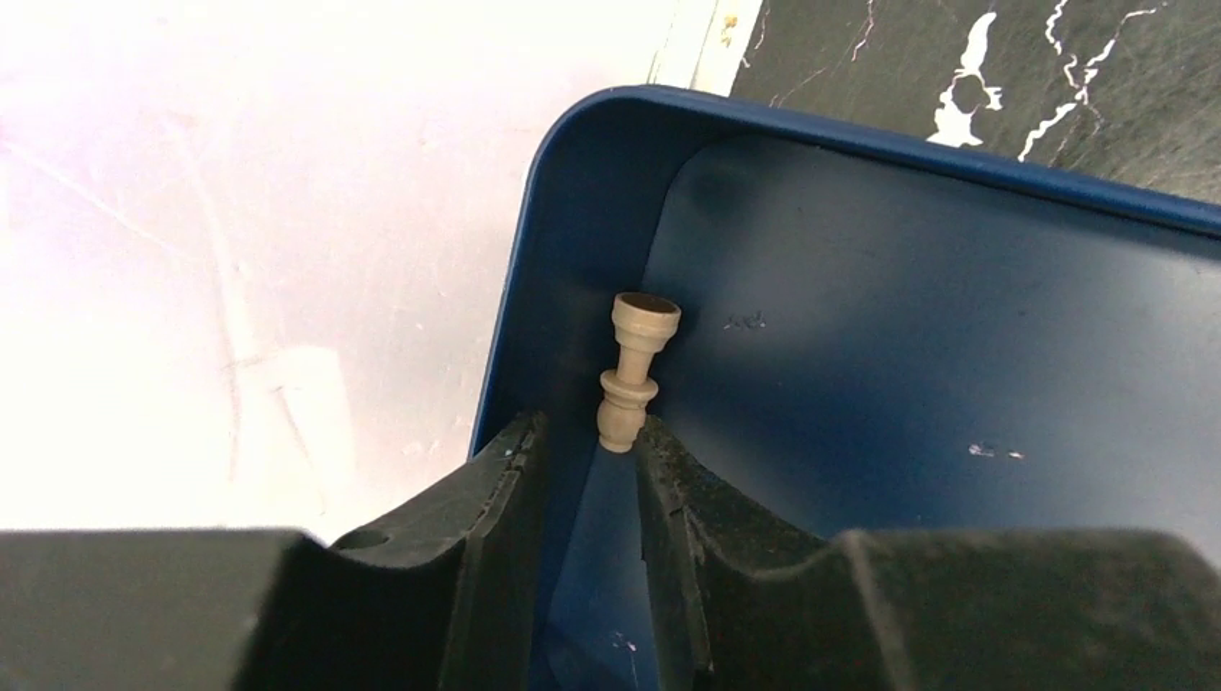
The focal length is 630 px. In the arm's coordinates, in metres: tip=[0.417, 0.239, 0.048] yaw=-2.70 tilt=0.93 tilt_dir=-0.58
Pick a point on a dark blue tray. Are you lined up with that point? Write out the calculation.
Dark blue tray: at (935, 367)
Where the gripper would land if lowered vertically: (615, 416)
Error right in the picture ≈ 0.070 m
Error up in the picture ≈ 0.017 m
Picture right, in the arm's axes = (cos(yaw), sin(yaw)) = (cos(-2.70), sin(-2.70)) = (-0.904, -0.427)
Picture up, in the arm's axes = (-sin(yaw), cos(yaw)) = (0.427, -0.904)
Move = error right × picture right + error up × picture up = 0.070 × (-0.904, -0.427) + 0.017 × (0.427, -0.904) = (-0.056, -0.045) m
New position = tip + move = (0.417, 0.239) + (-0.056, -0.045) = (0.361, 0.194) m
Length of the move = √((-0.056)² + (-0.045)²) = 0.072 m
Lined up (within 0.02 m)? 0.072 ≥ 0.02, so no
